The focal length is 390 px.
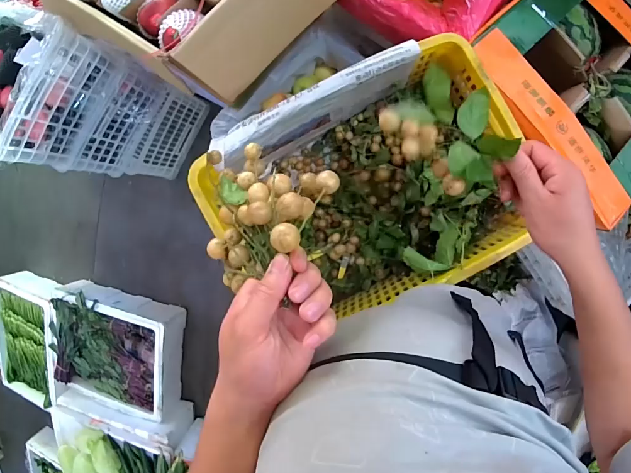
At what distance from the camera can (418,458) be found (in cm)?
21.5

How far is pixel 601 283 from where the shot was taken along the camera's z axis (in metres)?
0.283

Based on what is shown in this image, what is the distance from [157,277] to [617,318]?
63.26 inches

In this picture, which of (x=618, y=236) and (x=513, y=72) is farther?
(x=618, y=236)

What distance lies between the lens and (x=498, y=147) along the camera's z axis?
0.321m

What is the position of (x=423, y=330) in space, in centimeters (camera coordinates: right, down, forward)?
(9.6, 8.4, 33.0)

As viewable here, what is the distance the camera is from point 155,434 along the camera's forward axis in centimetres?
125.6

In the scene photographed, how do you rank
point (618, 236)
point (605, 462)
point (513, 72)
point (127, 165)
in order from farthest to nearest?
point (127, 165) > point (618, 236) > point (513, 72) > point (605, 462)

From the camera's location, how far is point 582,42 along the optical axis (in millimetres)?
584

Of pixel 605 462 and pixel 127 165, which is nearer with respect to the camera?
pixel 605 462

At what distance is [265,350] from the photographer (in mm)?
291

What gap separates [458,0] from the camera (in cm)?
56.1

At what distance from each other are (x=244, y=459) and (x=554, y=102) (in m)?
0.703

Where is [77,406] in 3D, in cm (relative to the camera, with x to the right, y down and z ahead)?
(-106.6, 70.5, 134.5)

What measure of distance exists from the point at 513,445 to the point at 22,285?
192.2cm

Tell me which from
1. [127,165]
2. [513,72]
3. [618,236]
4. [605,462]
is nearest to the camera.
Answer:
[605,462]

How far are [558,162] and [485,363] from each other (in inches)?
7.80

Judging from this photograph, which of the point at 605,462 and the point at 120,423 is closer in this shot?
the point at 605,462

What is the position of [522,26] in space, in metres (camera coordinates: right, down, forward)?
(0.358, -0.391, 0.549)

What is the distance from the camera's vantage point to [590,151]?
565 mm

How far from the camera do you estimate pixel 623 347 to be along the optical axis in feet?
0.916

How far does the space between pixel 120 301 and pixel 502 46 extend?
4.884 feet

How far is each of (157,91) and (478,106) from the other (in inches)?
41.10
